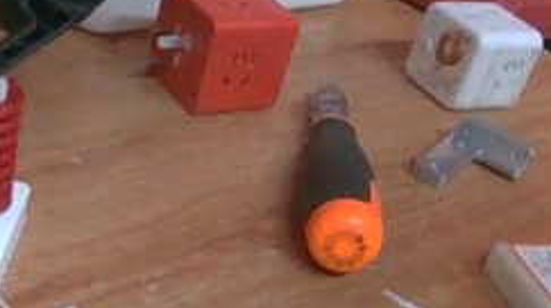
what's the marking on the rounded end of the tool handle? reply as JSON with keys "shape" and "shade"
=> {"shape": "roughly circular", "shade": "dark"}
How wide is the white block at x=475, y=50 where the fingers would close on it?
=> 7.9 cm
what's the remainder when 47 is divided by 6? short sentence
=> The remainder is 5.
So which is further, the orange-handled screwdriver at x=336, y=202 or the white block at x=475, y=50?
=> The white block
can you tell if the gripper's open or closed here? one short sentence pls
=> No, the gripper's jaws aren't clearly visible, so I can't tell.
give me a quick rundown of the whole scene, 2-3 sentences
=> A tool with a black and orange handle lies on a wood-grain surface, with a red cube with slots and prongs behind it and a similar white cube to the right. A grey L-shaped piece sits below the white cube. Partly visible items include something red and coiled at the left edge and a white and orange item at the bottom right.
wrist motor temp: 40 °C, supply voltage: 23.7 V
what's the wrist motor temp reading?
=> 40 °C
